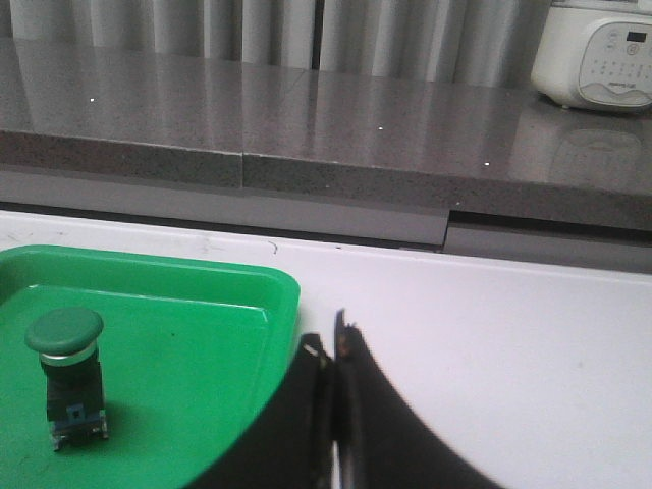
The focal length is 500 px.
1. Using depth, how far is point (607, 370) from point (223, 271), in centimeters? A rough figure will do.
They're about 32 cm apart.
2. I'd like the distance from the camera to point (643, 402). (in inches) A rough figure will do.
The depth is 15 in.
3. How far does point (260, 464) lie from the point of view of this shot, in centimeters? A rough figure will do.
Close to 7 cm.
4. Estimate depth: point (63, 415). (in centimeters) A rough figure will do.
I'd estimate 28 cm.
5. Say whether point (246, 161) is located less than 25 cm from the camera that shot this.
No.
